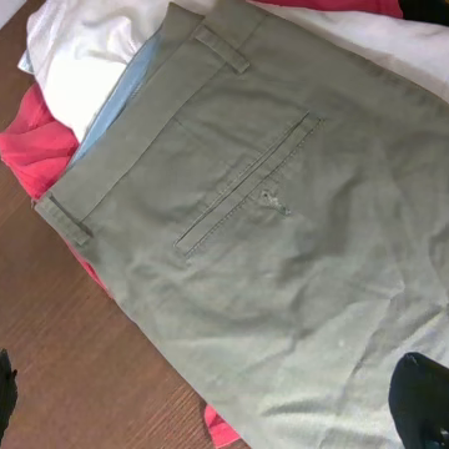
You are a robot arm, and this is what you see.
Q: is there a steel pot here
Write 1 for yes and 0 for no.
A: 0
